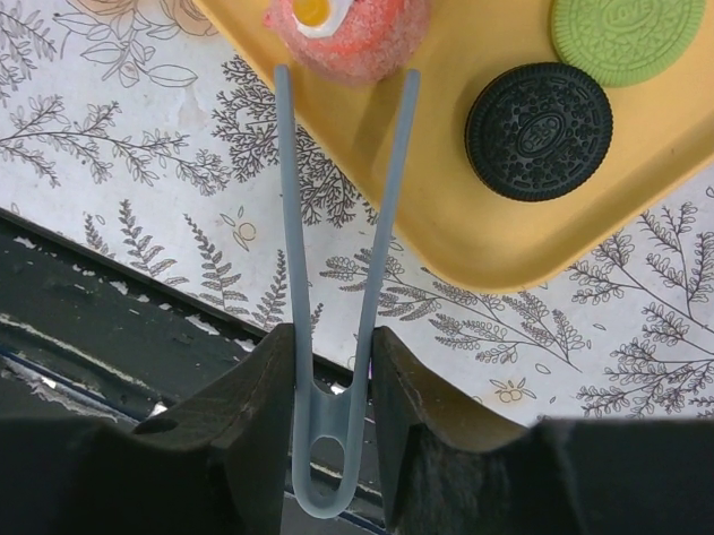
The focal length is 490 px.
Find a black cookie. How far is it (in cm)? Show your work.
Location: (540, 118)
Edges: (465, 131), (611, 131)
Size in the image = 611 - 465 = 146 px
Physical size ≈ 4.6 cm
Depth = focal length * physical size / size in the image = 490 * 4.6 / 146 = 15.4 cm
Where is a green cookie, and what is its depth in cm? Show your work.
Location: (622, 39)
Edges: (553, 42), (689, 42)
Size in the image = 689 - 553 = 136 px
Physical size ≈ 4.1 cm
Depth = focal length * physical size / size in the image = 490 * 4.1 / 136 = 14.8 cm
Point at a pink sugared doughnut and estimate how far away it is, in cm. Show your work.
Location: (360, 55)
Edges: (284, 42), (420, 42)
Size in the image = 420 - 284 = 136 px
Physical size ≈ 4.5 cm
Depth = focal length * physical size / size in the image = 490 * 4.5 / 136 = 16.2 cm
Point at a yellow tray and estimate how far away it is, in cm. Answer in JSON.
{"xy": [492, 242], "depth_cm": 18.5}
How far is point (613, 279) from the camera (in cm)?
18.5
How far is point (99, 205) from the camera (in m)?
0.213
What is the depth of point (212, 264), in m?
0.211
